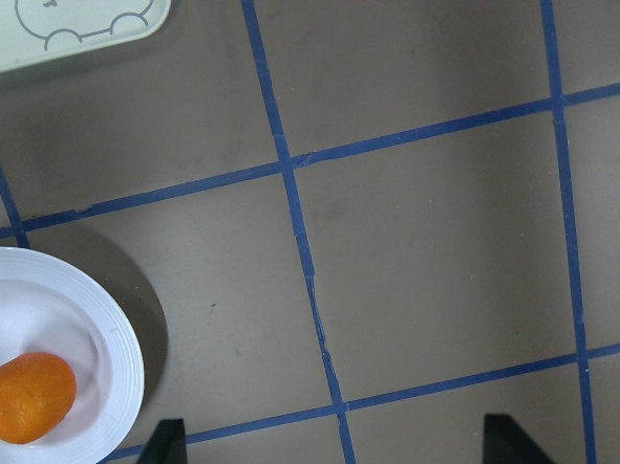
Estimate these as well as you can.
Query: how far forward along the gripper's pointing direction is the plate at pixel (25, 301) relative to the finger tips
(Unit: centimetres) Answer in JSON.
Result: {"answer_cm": 27.9}
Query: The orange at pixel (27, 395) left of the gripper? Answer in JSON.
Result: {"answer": true}
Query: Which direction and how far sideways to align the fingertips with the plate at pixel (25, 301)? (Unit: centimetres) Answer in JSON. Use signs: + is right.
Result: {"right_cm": -25.6}
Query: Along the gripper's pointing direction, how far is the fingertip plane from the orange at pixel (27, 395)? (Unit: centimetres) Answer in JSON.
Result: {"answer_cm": 22.8}
